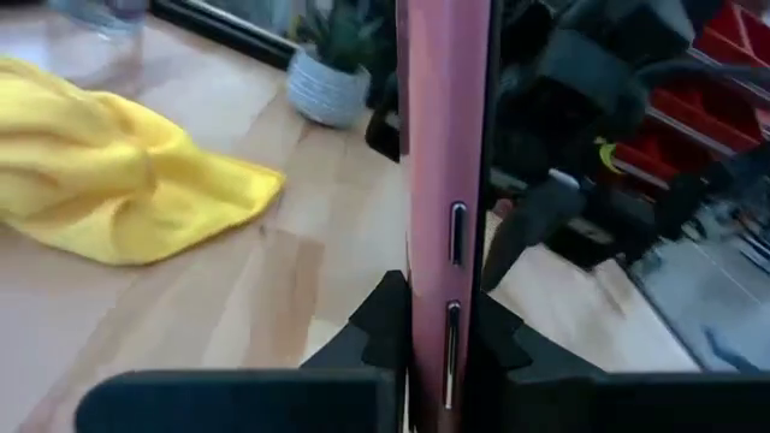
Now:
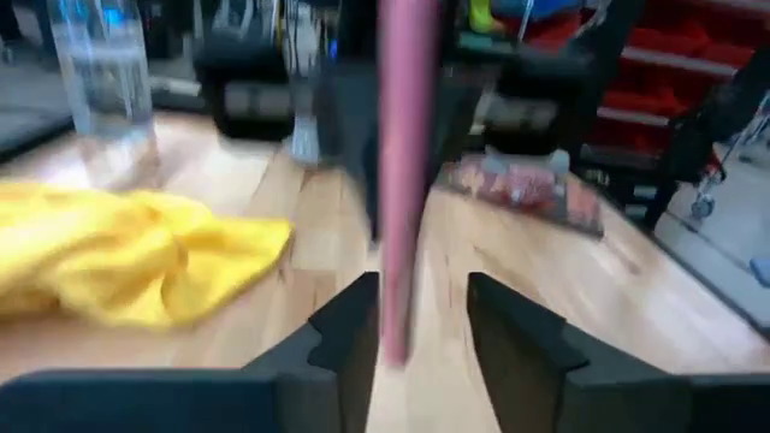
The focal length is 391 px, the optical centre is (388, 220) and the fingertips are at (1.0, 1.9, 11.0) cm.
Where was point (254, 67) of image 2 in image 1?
out of view
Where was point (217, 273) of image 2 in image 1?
[187, 212]
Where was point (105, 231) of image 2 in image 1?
[56, 125]
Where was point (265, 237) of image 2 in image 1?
[251, 183]
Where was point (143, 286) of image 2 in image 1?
[93, 206]
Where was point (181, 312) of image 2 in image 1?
[133, 248]
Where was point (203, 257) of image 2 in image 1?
[175, 190]
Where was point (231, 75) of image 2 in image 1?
out of view
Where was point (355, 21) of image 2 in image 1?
out of view
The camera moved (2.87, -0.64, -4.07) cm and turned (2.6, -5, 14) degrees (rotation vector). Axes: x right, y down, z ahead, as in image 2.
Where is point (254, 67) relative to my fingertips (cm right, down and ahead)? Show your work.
In image 1: out of view, so can't triangulate
Estimated depth ~ 17.2 cm
Right of the camera = (x - centre x) * depth / focal length = (254 - 388) * 17.2 / 391 = -5.9 cm
Down from the camera = (y - centre y) * depth / focal length = (67 - 220) * 17.2 / 391 = -6.7 cm
Offset = (right, down, depth) - fingertips = (-5.9, -6.7, 17.2) - (1.0, 1.9, 11.0) = (-6.9, -8.6, 6.2) cm
Between the fingers? no
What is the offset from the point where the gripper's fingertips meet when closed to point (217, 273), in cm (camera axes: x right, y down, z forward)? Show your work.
In image 1: (187, 212)
Lens distortion: small
Without the rotation = (187, 212) rotated by (-2.6, 5, -14) degrees = (234, 273)
Disparity in x = 234 - 217 = 17 px
Pixels from centre = 234 - 388 = -154 px
Depth = (focal length * move right - pixels from centre * move ahead) / disparity = (391 * 2.87 - (-154) * (-4.07)) / 17 = (1122.17 - 626.78) / 17 = 495.39 / 17 = 29.1 cm
Right of the camera = (x - centre x) * depth / focal length = (217 - 388) * 29.1 / 391 = -12.7 cm
Down from the camera = (y - centre y) * depth / focal length = (273 - 220) * 29.1 / 391 = 3.9 cm
Offset = (right, down, depth) - fingertips = (-12.7, 3.9, 29.1) - (1.0, 1.9, 11.0) = (-13.7, 2.0, 18.1) cm
Between the fingers? no
